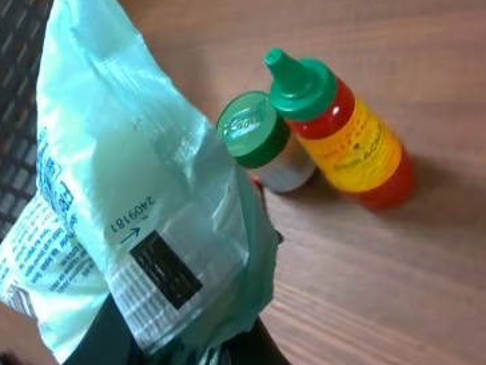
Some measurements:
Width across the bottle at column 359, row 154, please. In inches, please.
1.8 in
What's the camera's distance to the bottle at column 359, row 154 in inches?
11.5 in
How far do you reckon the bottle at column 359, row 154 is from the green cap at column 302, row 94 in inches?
2.7 in
